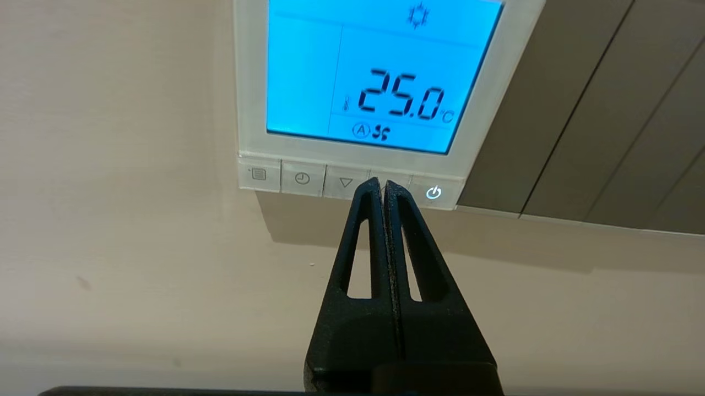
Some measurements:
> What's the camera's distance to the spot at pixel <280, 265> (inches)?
About 7.4 inches
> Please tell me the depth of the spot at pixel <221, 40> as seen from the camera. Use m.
About 0.119 metres
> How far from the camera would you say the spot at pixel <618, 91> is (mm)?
About 121 millimetres
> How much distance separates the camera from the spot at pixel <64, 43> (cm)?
About 11.8 centimetres
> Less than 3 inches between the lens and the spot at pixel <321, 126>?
Nope
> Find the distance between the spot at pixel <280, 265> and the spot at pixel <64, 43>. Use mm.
About 125 millimetres
